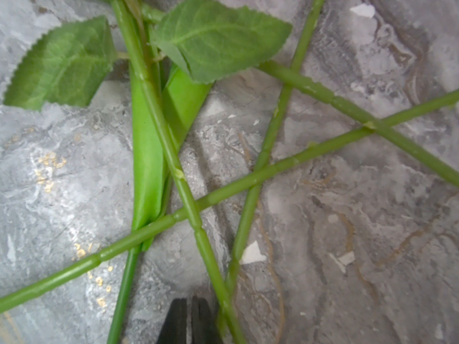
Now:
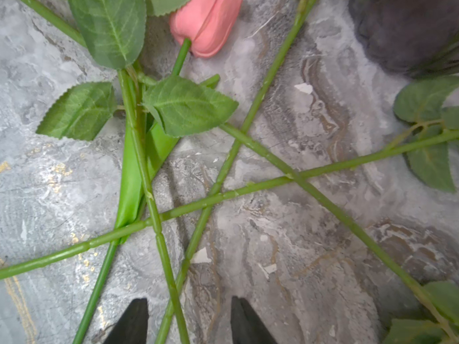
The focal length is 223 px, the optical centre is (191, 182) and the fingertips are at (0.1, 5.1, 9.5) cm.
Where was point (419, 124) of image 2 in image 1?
out of view
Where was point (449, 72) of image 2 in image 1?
out of view
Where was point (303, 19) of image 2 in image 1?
out of view
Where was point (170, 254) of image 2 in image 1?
[210, 256]
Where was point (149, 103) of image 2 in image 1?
[163, 40]
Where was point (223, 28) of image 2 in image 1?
out of view
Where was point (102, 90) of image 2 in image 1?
[92, 28]
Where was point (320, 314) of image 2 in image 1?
[420, 311]
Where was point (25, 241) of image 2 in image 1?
[14, 263]
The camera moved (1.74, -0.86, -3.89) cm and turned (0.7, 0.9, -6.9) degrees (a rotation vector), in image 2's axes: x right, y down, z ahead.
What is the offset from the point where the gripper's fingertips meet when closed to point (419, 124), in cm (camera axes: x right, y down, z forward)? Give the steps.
Same point in image 1: out of view, so can't triangulate
Depth ≈ 14.5 cm
Right of the camera ≈ 15.0 cm
Down from the camera ≈ -3.6 cm
From the fingertips = (right, down, depth) - fingertips = (15.0, -3.6, 14.5) - (0.1, 5.1, 9.5) = (14.9, -8.7, 5.0) cm
If I closed now, would that point be between the fingertips? no
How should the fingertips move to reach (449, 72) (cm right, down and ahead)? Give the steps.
Same point in image 1: out of view, so can't triangulate
Depth ≈ 14.7 cm
Right of the camera ≈ 17.1 cm
Down from the camera ≈ -6.8 cm
From the fingertips = (right, down, depth) - fingertips = (17.1, -6.8, 14.7) - (0.1, 5.1, 9.5) = (17.0, -11.9, 5.2) cm
If I closed now, would that point be between the fingertips? no
